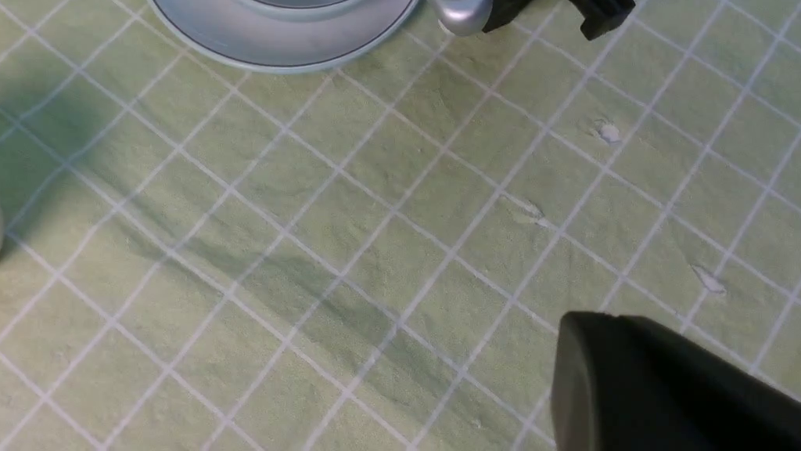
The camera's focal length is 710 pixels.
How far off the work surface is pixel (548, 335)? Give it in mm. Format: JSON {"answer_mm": 0}
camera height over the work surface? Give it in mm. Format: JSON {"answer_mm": 378}
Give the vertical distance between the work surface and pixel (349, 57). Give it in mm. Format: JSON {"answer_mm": 19}
